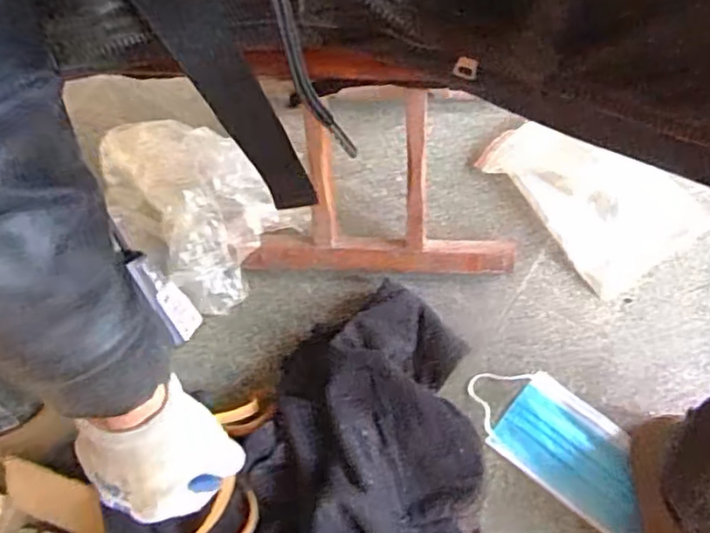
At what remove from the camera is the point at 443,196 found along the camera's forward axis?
727 millimetres

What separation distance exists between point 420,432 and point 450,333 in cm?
12.1

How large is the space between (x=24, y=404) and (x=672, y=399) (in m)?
0.58

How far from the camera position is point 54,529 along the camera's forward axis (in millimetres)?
597

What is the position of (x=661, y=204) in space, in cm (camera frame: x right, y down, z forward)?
(34.3, -7.0, 67.4)

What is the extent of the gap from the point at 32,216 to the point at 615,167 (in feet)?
1.87

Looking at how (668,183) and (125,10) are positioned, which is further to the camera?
(668,183)

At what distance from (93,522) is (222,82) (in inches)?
15.38

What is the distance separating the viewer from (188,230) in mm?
675

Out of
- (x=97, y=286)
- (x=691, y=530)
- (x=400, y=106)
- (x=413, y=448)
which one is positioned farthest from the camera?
(x=400, y=106)

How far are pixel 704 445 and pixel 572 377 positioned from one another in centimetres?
19.4

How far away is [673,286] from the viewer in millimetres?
632

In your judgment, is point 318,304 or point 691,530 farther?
point 318,304

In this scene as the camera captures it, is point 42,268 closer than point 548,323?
Yes

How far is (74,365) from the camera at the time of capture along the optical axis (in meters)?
0.38

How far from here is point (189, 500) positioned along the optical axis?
1.608 feet

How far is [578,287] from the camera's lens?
0.65 metres

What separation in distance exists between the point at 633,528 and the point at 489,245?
0.31 metres

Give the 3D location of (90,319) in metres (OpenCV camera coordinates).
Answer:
(-0.137, 0.030, 0.381)

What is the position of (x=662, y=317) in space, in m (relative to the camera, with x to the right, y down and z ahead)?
(0.321, 0.052, 0.622)

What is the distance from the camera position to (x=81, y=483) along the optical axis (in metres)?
0.57

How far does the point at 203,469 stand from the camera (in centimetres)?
49.0

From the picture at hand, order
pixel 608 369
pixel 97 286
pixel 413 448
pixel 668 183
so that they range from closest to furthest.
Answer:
pixel 97 286
pixel 413 448
pixel 608 369
pixel 668 183
